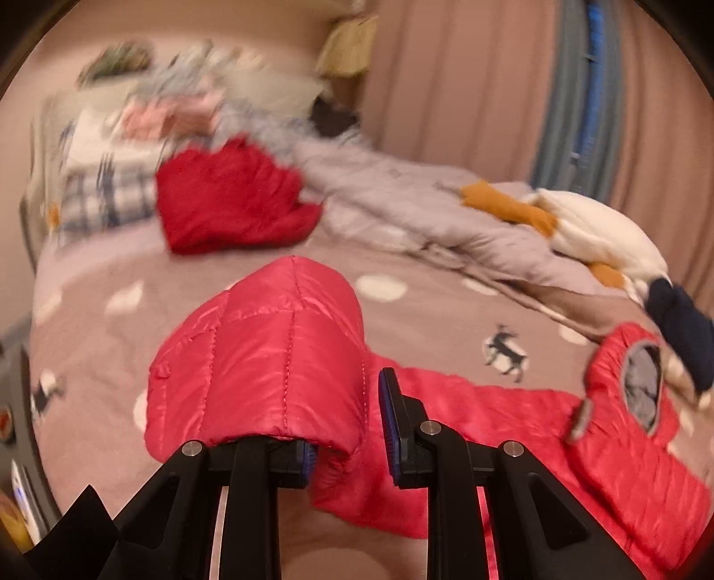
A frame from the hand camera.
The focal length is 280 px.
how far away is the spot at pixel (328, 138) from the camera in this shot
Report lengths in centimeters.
approx. 95.9 cm
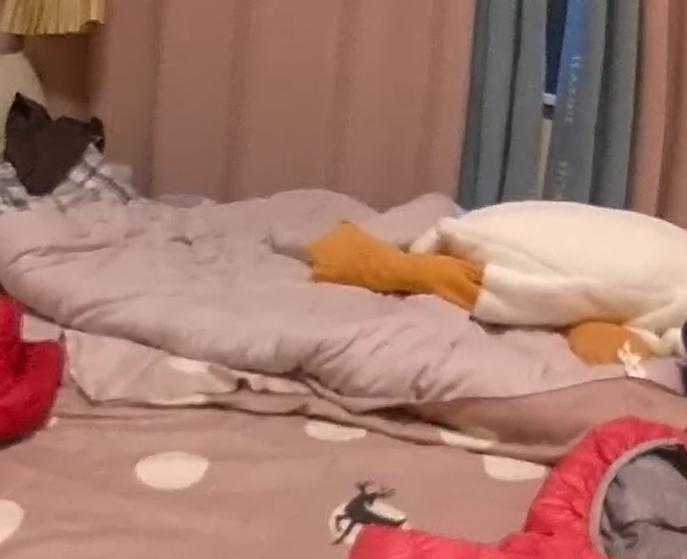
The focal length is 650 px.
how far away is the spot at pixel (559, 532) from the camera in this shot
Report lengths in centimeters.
approx. 47.4 cm
